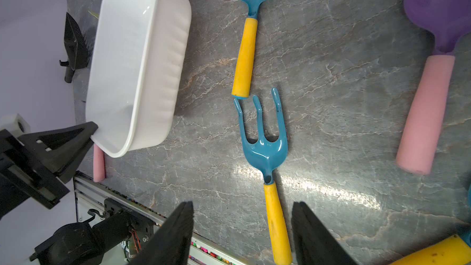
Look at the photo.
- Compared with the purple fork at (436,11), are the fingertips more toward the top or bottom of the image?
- The fingertips are nearer the bottom of the image than the purple fork at (436,11).
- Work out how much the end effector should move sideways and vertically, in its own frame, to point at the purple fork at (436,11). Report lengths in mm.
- The gripper should go 177 mm right and 92 mm up.
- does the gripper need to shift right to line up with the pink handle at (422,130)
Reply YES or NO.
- YES
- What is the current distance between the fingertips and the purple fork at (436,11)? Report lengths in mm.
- Something like 234 mm.
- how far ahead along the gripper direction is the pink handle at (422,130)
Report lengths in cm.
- That'd be 7.7 cm.
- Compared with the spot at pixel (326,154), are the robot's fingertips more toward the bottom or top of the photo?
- The robot's fingertips are nearer the bottom of the photo than the spot at pixel (326,154).
